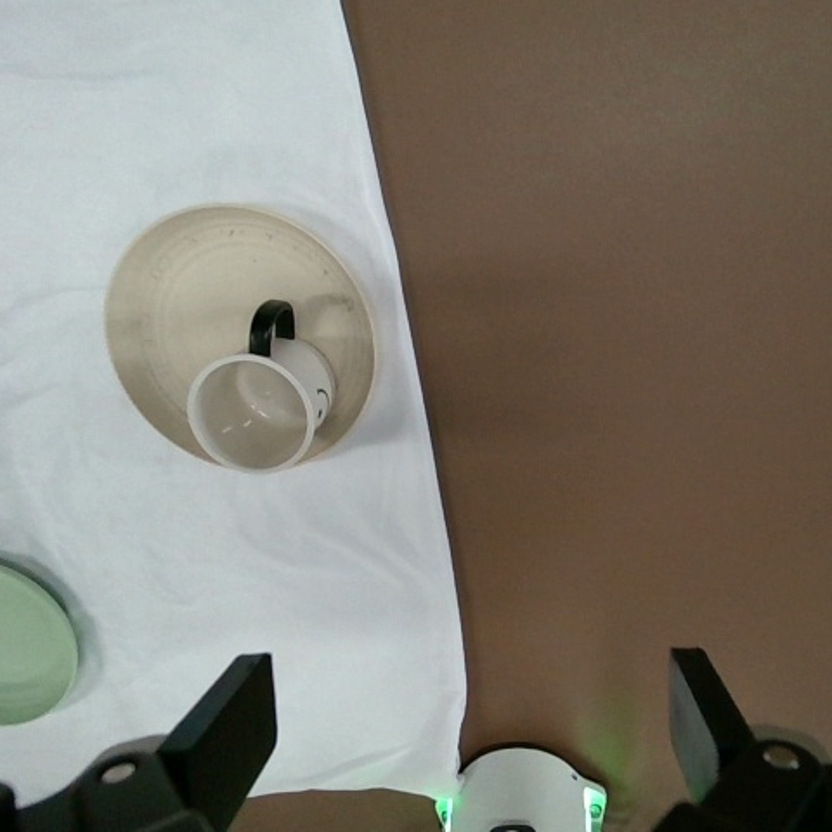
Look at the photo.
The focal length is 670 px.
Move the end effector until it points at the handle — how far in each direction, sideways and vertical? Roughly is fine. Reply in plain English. Centering the claw on the handle means moving it 174 millimetres to the left and 93 millimetres up.
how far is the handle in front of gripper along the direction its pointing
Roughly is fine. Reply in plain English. Looking down the gripper's axis, the fingertips are behind the handle by 365 millimetres.
